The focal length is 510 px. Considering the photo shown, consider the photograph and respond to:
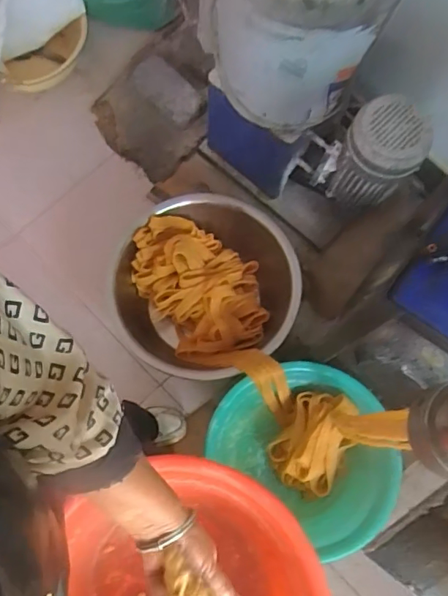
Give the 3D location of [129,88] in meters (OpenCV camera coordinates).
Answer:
(-0.274, -0.593, 1.492)

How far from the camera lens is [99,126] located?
148.0cm

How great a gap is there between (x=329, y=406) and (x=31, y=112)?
1.149m

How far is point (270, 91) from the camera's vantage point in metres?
1.018

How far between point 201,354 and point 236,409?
6.74 inches

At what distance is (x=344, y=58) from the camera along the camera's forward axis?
0.909 meters

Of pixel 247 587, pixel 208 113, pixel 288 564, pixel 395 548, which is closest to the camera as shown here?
pixel 395 548

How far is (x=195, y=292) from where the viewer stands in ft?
4.158

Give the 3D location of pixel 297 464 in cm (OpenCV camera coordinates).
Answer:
(16.7, 38.7, 114.7)

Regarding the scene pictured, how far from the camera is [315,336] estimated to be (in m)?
1.324

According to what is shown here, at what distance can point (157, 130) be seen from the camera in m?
1.473

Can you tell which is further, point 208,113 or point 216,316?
point 208,113

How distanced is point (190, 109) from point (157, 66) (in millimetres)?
166

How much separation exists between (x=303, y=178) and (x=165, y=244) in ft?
1.260

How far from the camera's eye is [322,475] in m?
1.168

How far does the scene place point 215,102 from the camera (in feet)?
4.460

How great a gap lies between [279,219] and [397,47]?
460 millimetres

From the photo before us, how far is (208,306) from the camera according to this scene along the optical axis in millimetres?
1278

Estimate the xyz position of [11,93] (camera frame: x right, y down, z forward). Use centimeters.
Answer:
(-60.0, -56.7, 143.4)

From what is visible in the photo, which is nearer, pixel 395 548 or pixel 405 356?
pixel 395 548

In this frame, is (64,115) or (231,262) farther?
(64,115)

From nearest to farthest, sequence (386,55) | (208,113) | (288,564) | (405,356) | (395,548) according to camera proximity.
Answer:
(395,548) → (288,564) → (405,356) → (386,55) → (208,113)

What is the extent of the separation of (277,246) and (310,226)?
0.411 feet
